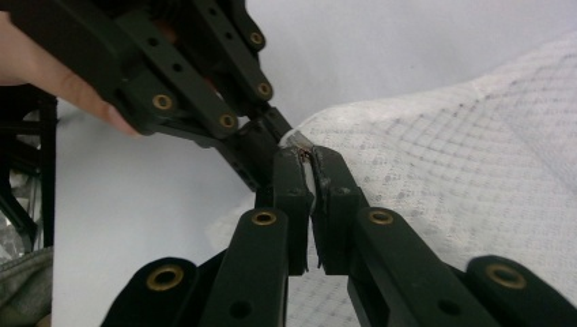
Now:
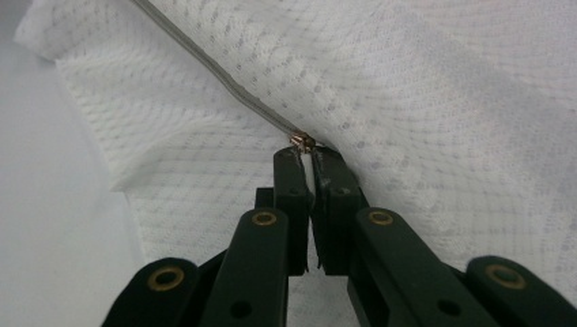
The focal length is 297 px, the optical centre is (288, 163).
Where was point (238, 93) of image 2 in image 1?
out of view
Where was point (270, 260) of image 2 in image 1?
on the gripper
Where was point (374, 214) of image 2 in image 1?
on the gripper
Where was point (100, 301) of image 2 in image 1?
out of view
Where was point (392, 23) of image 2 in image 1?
out of view
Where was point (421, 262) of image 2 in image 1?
on the gripper
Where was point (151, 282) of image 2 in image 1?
on the gripper
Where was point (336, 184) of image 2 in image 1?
on the gripper
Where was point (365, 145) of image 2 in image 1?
moved
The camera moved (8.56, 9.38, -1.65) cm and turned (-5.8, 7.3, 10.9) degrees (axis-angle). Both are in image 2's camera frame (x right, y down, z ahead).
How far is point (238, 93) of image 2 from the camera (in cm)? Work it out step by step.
In image 1: out of view, so can't triangulate
Estimated depth ≈ 11.3 cm
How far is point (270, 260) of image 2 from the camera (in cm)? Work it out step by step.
In image 1: it moves with the camera, so can't triangulate
Estimated depth ≈ 5.7 cm
